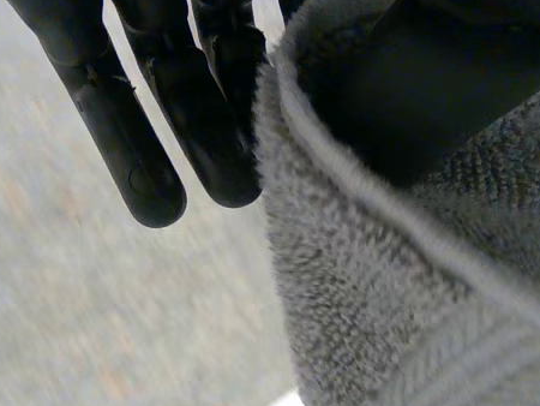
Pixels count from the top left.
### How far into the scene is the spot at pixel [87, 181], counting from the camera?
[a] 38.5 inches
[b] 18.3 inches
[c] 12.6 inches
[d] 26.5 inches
[d]

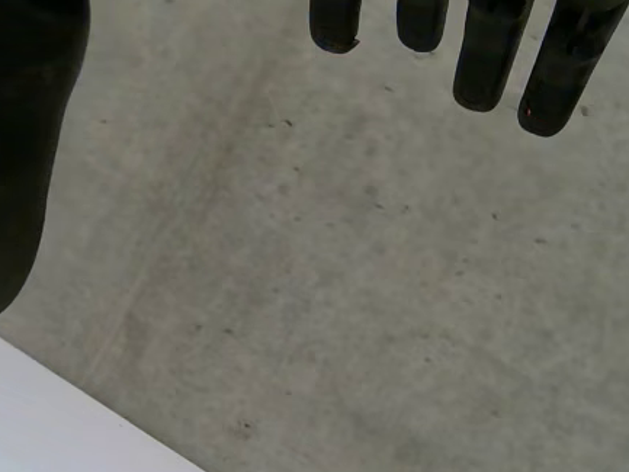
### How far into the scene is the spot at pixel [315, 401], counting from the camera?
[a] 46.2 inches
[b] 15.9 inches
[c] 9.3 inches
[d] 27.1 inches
[d]

